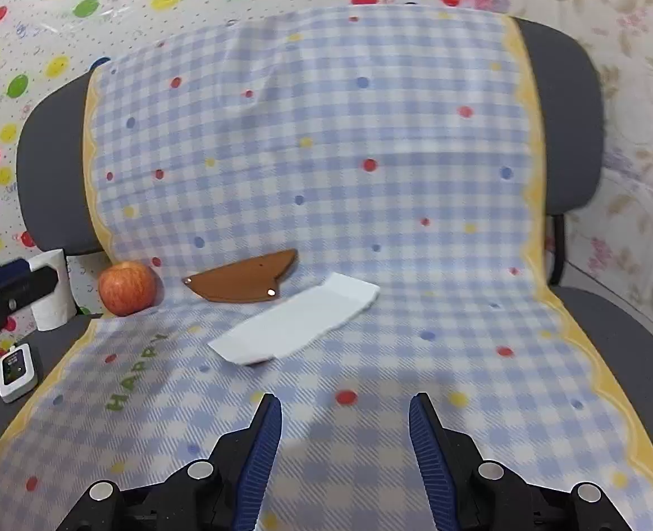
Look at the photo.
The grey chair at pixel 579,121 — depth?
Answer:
12.5 inches.
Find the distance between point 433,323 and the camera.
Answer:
12.5 inches.
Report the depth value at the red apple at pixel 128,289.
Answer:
15.1 inches.
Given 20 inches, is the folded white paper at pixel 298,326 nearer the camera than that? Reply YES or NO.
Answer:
YES.
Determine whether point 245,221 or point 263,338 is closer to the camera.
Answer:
Point 263,338.
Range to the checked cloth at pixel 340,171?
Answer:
14.9 inches.
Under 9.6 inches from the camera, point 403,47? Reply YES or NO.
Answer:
NO.
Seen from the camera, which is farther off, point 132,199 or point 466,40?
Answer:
Point 132,199.
